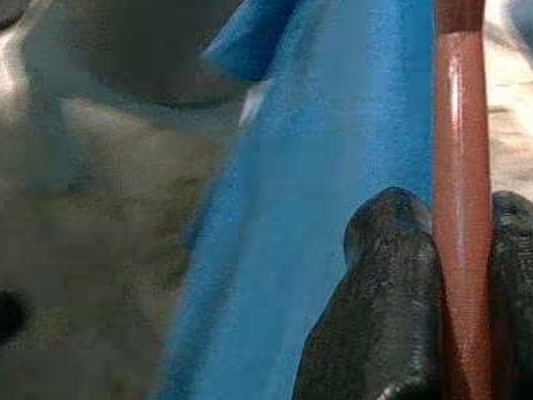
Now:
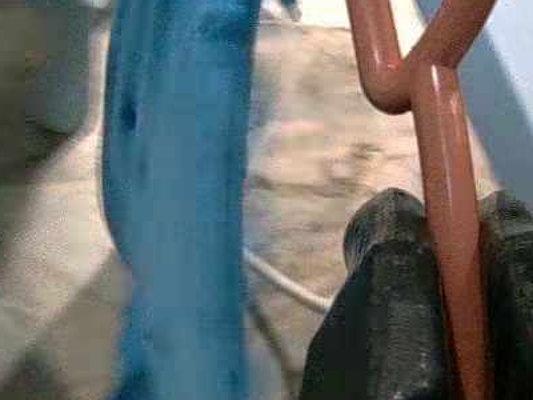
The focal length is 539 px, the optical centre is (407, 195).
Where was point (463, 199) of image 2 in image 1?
moved
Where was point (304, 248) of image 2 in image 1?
hidden
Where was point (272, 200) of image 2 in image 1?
hidden
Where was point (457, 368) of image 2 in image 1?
on the gripper
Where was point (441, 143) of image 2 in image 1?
moved
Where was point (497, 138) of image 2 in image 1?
out of view
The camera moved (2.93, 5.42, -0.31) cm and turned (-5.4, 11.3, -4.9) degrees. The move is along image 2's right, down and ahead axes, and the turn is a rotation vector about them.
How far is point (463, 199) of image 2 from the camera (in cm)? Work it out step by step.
Same point in image 1: it moved, so can't triangulate
Estimated depth ≈ 7.9 cm
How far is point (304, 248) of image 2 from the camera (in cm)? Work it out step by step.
Same point in image 1: hidden, so can't triangulate
Estimated depth ≈ 100.9 cm
